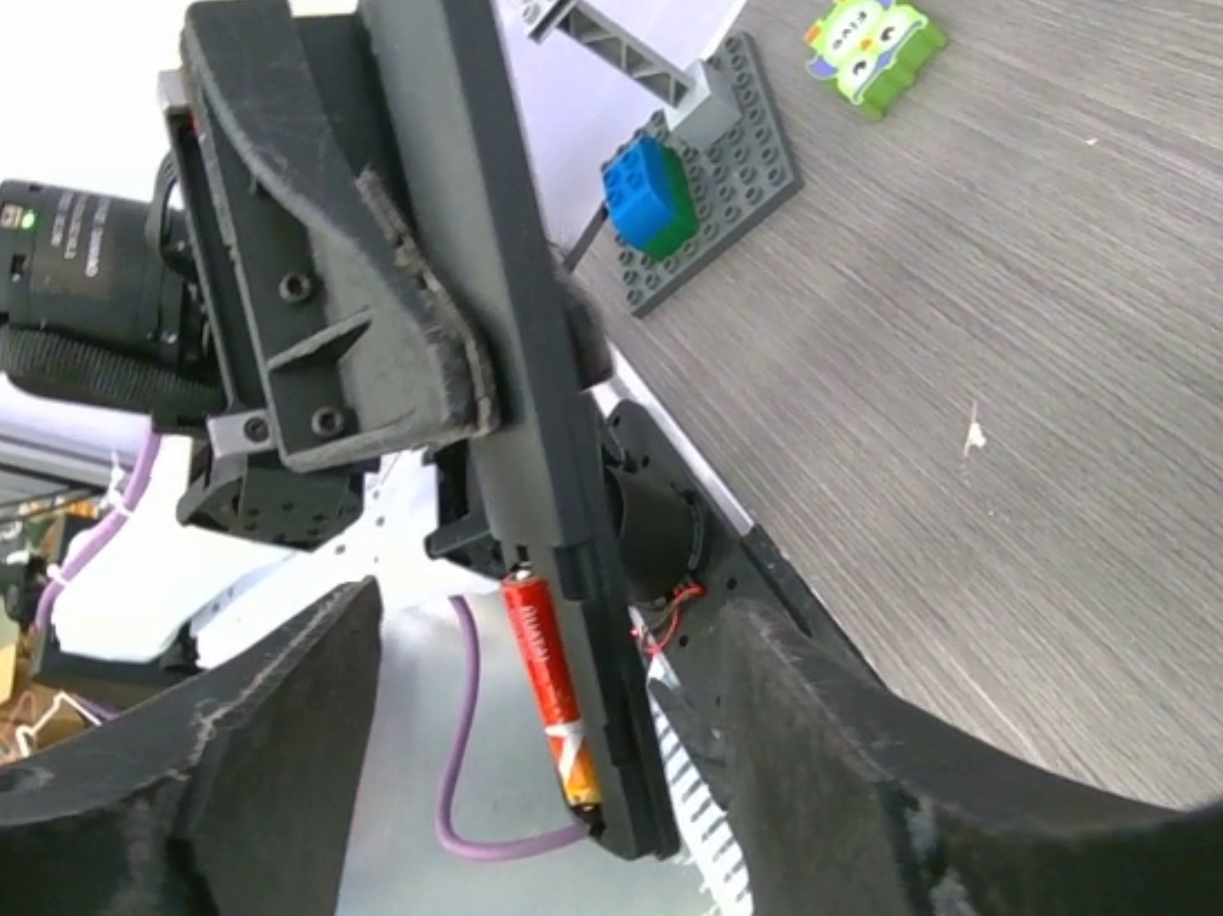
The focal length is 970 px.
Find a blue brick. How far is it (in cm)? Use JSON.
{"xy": [640, 201], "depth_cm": 54.2}
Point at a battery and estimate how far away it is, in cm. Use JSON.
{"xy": [522, 589], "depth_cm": 16.5}
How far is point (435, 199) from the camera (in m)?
0.16
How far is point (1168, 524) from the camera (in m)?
0.34
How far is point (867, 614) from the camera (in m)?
0.42
